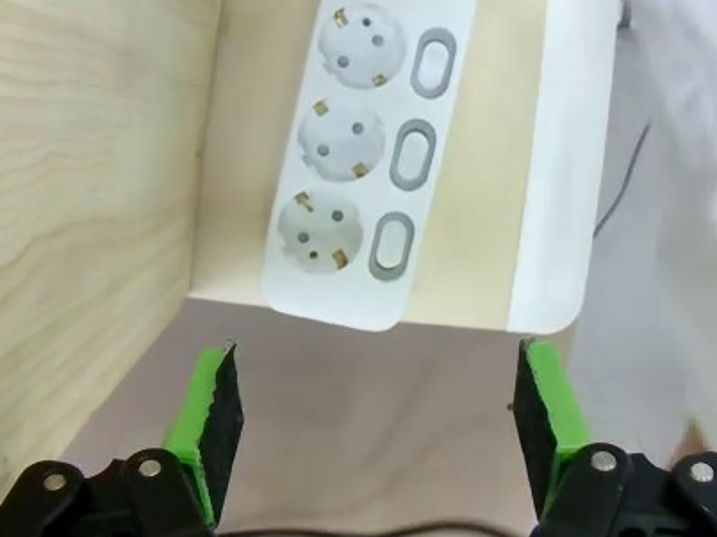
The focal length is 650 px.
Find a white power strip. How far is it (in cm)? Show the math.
Pixel: (386, 57)
Endpoints: (296, 111), (444, 145)
Span in the image = sqrt((444 - 296)^2 + (145 - 111)^2) = 152 px
Physical span: about 6.8 cm
Distance = focal length * physical span / span in the image = 650 * 6.8 / 152 = 29.1 cm
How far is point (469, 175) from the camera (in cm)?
32.9
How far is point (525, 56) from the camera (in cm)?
32.7
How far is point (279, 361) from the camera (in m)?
0.385
